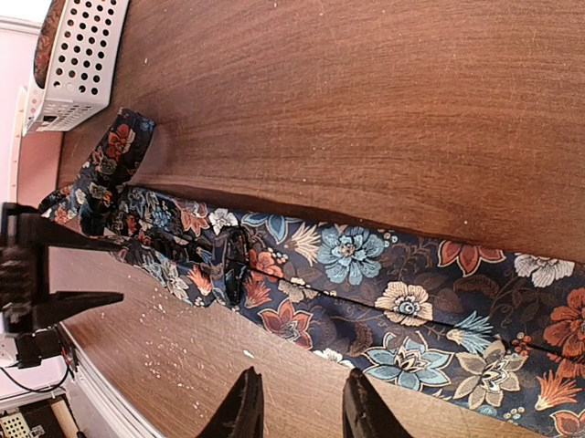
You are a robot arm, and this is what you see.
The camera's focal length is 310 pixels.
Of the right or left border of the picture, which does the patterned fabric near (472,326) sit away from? left
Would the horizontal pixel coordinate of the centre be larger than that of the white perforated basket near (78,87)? yes
